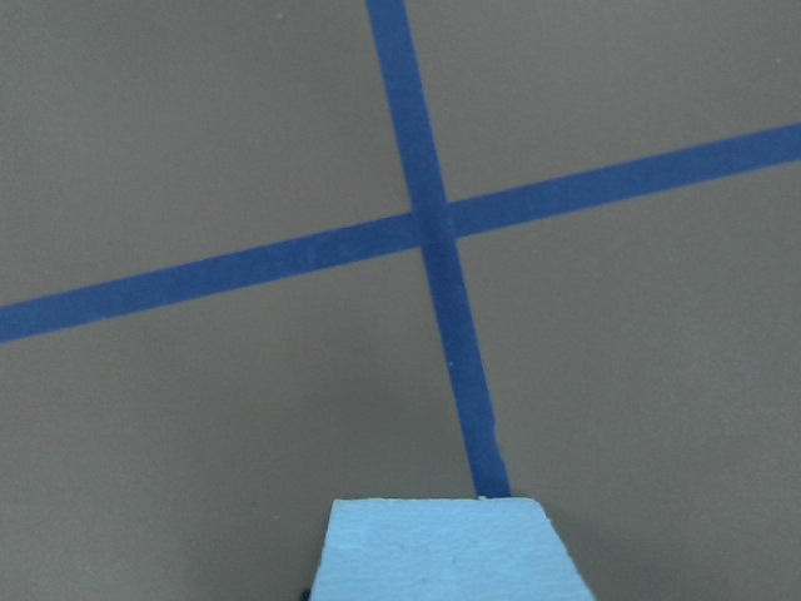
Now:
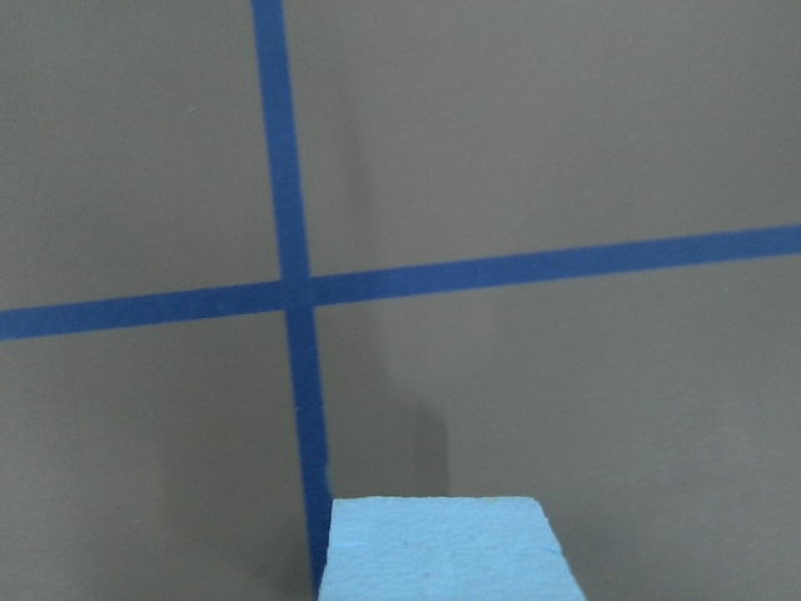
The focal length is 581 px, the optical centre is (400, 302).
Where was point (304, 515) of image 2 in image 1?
[469, 489]
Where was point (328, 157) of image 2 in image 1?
[453, 53]
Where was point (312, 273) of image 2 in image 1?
[448, 198]
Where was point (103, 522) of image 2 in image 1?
[235, 523]
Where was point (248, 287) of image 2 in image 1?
[374, 224]
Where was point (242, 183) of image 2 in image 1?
[353, 98]
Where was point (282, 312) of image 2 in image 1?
[418, 250]
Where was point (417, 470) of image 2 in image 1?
[598, 421]
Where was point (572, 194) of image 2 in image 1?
[755, 63]
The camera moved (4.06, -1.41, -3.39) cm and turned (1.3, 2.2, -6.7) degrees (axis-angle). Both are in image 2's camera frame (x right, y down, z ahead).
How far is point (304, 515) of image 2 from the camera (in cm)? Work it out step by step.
Same point in image 1: (469, 489)
Lens distortion: small
Corrected for the turn = (469, 489) rotated by (-1.3, -2.2, 6.7) degrees = (424, 509)
Disparity in x = 424 - 304 = 120 px
Pixels from centre = 424 - 400 = 24 px
Depth = (focal length × move right - pixels from centre × move ahead) / disparity = (581 × 4.06 - 24 × (-3.39)) / 120 = (2358.86 - (-81.36)) / 120 = 2440.22 / 120 = 20.3 cm
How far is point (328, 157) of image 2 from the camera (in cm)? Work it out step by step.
Same point in image 1: (453, 53)
Lens distortion: small
Corrected for the turn = (453, 53) rotated by (-1.3, -2.2, 6.7) degrees = (458, 76)
Disparity in x = 458 - 328 = 130 px
Pixels from centre = 458 - 400 = 58 px
Depth = (focal length × move right - pixels from centre × move ahead) / disparity = (581 × 4.06 - 58 × (-3.39)) / 130 = (2358.86 - (-196.62)) / 130 = 2555.48 / 130 = 19.7 cm
